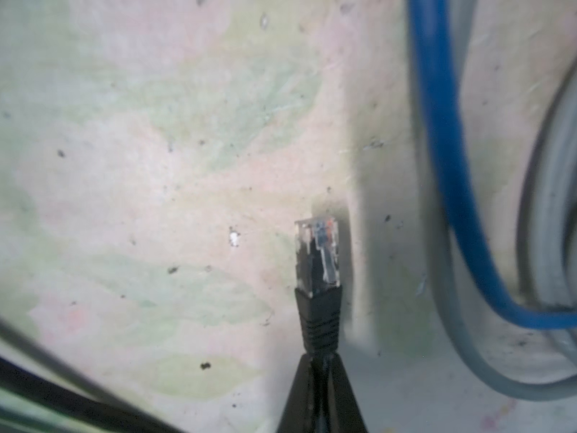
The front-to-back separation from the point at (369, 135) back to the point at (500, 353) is 2.9 cm.
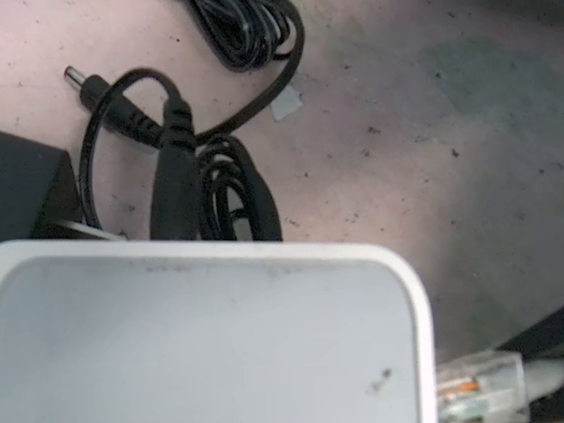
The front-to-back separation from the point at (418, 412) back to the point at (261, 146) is 7.1 cm.
